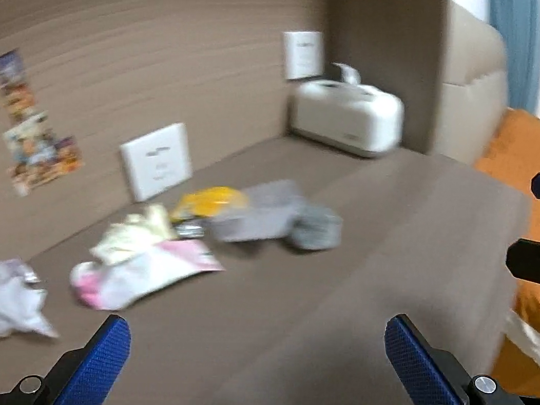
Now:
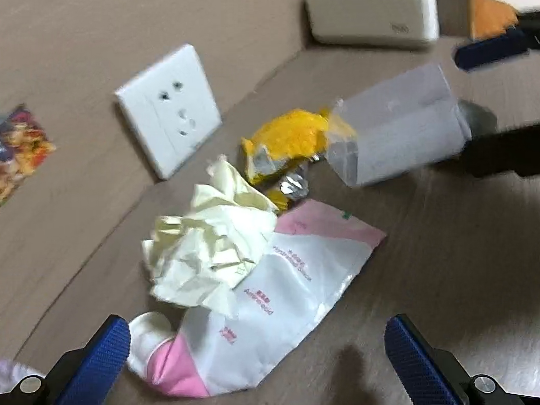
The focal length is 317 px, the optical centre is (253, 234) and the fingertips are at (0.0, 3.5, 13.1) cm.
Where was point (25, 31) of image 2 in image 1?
[83, 94]
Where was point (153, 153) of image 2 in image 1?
[135, 186]
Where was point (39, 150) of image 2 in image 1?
[74, 163]
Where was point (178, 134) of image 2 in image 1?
[152, 179]
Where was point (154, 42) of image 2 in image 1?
[158, 116]
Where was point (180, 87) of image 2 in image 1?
[166, 150]
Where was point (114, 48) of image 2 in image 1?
[130, 117]
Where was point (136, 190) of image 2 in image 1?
[119, 203]
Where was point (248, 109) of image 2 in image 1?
[211, 172]
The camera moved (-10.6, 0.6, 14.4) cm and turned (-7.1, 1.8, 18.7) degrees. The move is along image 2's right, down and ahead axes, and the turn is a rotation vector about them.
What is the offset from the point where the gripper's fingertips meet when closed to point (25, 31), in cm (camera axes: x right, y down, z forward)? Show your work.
Same point in image 1: (83, 94)
Lens distortion: too large to triangulate
Depth ≈ 12.6 cm
Right of the camera ≈ -14.0 cm
Down from the camera ≈ -12.5 cm
Offset = (right, down, depth) − fingertips = (-14.0, -12.5, 12.6) − (0.0, 3.5, 13.1) = (-14.0, -16.0, -0.5) cm
Between the fingers? no
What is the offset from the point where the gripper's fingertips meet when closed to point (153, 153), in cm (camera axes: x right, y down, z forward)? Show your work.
Same point in image 1: (135, 186)
Lens distortion: too large to triangulate
Depth ≈ 23.4 cm
Right of the camera ≈ -7.8 cm
Down from the camera ≈ -6.3 cm
Offset = (right, down, depth) − fingertips = (-7.8, -6.3, 23.4) − (0.0, 3.5, 13.1) = (-7.8, -9.8, 10.3) cm
Between the fingers? no
